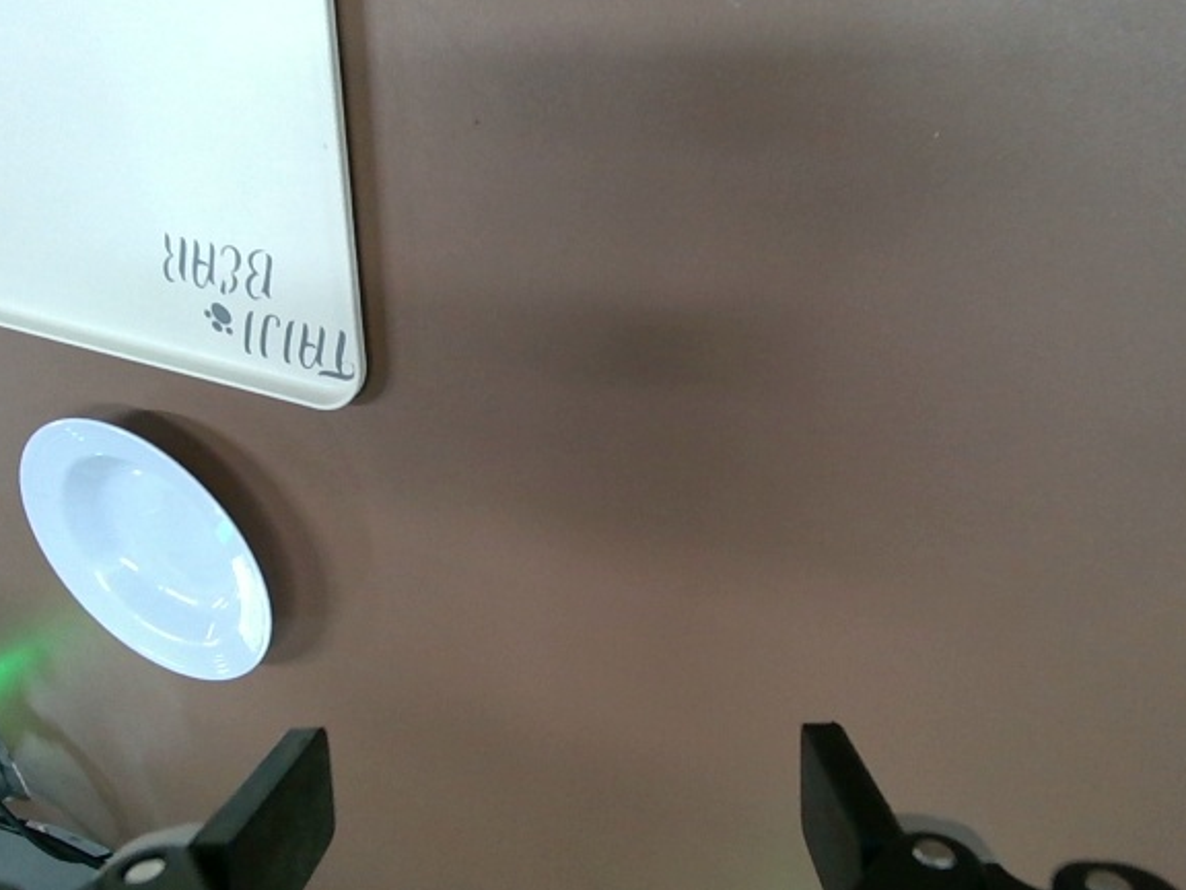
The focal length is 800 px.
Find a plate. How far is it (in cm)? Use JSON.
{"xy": [132, 534], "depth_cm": 59.1}
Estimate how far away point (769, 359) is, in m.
0.36
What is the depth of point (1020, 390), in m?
0.33
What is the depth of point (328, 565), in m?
0.54
